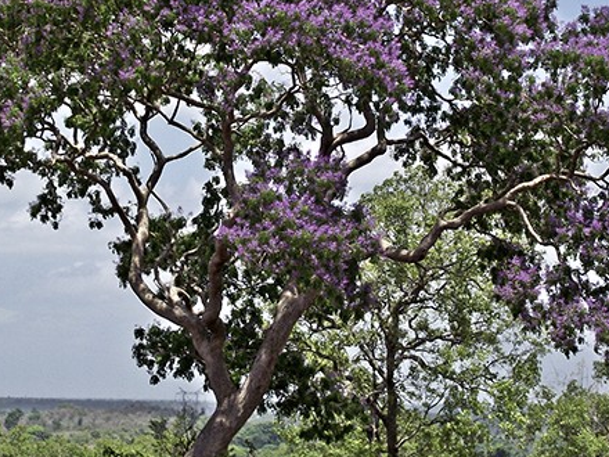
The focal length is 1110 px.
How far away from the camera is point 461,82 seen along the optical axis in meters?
16.5

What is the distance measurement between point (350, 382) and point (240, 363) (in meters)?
7.21

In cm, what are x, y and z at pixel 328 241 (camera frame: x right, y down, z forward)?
(31, 17, 1424)

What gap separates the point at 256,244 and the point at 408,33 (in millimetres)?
4296

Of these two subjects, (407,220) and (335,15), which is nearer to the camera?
(335,15)

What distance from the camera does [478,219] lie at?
18.6 meters

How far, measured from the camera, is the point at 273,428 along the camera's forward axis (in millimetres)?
29868

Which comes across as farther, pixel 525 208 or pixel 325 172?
pixel 525 208

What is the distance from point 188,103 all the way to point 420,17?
3.94 m

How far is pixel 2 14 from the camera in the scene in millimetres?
16311

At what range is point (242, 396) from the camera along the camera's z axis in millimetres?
18063

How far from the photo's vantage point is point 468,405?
88.9 ft

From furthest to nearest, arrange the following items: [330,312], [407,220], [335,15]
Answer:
[407,220] > [330,312] > [335,15]

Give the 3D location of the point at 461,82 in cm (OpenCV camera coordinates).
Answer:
(235, -219, 1653)

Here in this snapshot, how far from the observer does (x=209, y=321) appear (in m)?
18.3

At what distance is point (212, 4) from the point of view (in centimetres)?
1515

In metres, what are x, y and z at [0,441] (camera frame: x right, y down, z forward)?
(-14.11, 9.85, 52.31)

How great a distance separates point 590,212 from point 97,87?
290 inches

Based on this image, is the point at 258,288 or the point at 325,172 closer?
the point at 325,172

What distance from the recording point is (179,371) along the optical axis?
2026 cm

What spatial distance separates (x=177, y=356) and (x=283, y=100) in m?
5.13

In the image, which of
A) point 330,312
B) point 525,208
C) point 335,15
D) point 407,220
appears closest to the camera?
point 335,15

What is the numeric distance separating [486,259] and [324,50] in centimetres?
552
